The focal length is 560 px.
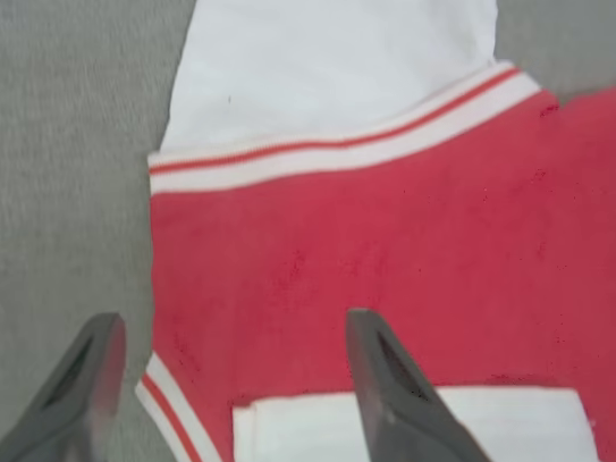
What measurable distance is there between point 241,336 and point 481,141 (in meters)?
0.130

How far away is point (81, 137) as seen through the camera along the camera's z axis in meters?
0.222

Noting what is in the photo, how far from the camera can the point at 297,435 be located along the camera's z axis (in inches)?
8.03

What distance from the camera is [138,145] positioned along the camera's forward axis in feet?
0.740

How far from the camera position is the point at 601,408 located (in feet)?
0.781

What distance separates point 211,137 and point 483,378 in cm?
14.6

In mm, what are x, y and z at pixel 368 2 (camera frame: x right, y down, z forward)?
(26, -101, 250)

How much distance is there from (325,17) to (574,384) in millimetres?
186

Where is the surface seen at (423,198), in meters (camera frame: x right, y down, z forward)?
(0.047, -0.014, 0.238)

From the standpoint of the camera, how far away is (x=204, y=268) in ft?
0.704

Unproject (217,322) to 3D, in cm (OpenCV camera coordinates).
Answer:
(-3.5, 3.5, 21.1)

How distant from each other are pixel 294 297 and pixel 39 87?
139 millimetres

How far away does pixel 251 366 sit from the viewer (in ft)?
0.692

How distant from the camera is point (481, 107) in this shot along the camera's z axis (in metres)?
0.246

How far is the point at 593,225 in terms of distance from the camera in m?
0.251

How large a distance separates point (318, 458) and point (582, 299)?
129 millimetres

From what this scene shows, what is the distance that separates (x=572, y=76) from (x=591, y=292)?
0.329ft

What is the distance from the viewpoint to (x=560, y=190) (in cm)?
25.1
